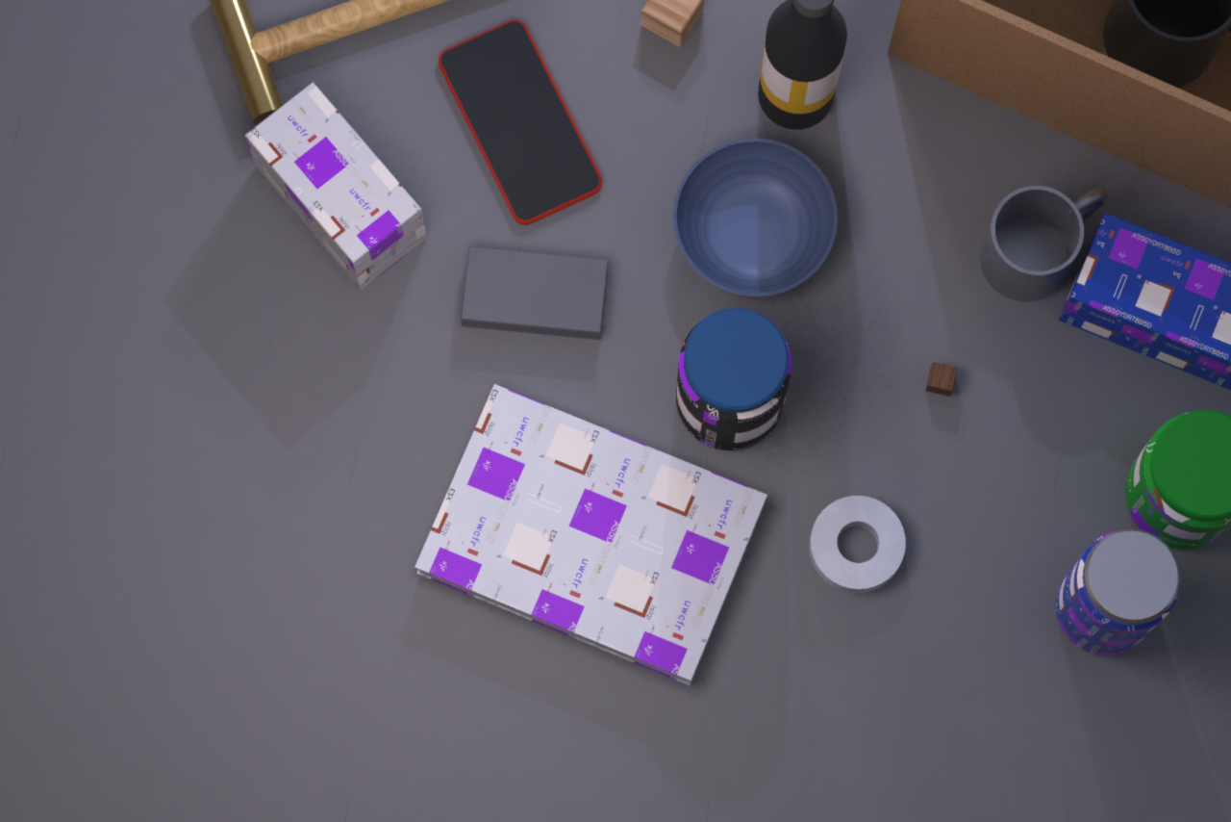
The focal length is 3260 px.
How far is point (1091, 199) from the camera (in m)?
2.467
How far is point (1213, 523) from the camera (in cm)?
238.3
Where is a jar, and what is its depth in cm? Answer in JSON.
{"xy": [1117, 591], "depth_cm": 232.5}
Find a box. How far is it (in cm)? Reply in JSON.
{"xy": [337, 186], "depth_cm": 245.4}
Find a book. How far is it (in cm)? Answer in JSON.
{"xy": [590, 534], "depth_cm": 244.8}
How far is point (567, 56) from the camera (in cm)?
256.3
